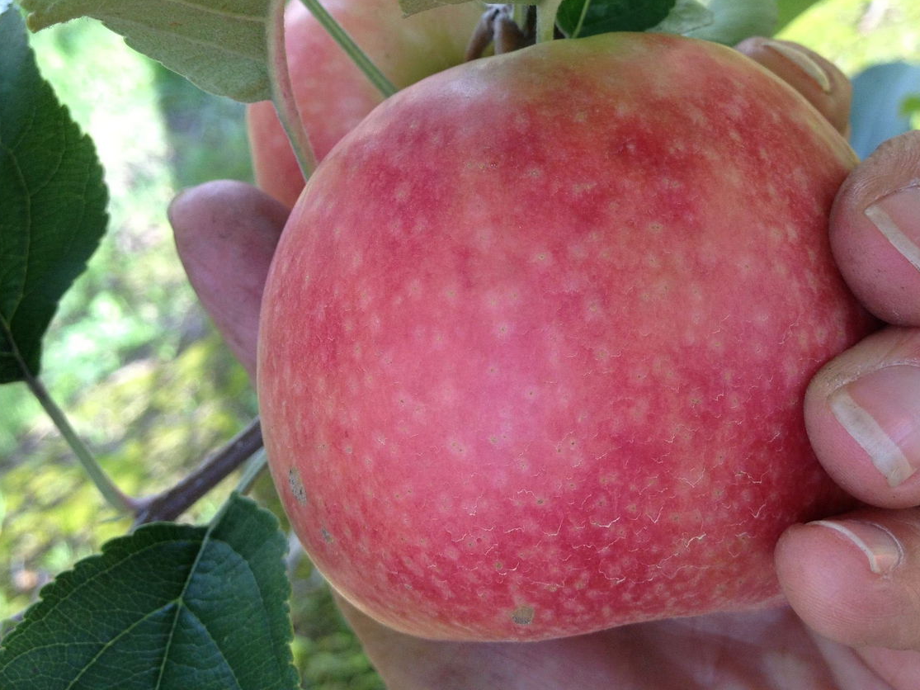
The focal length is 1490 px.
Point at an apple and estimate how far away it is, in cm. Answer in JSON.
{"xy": [559, 340], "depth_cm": 16.6}
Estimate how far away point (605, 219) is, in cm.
17.0
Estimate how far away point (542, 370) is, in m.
0.166
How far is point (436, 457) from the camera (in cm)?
17.0
